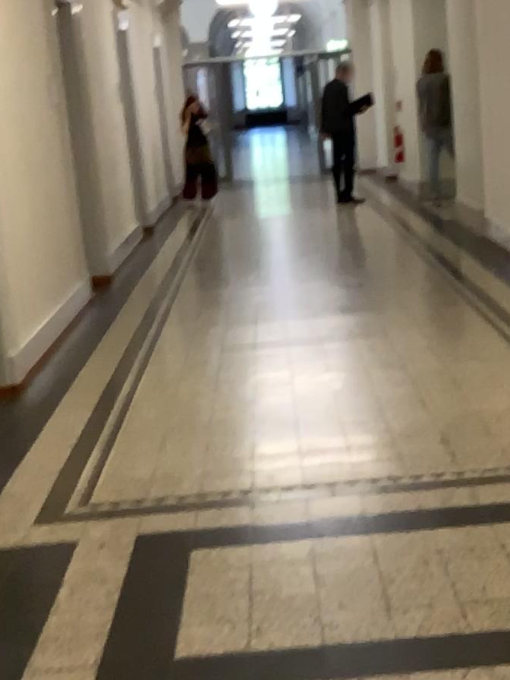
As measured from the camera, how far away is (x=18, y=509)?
183 inches

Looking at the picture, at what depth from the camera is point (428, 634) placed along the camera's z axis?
3.31m

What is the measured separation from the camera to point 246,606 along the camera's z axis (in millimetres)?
3607

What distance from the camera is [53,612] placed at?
12.2 feet

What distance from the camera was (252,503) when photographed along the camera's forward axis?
4.51m
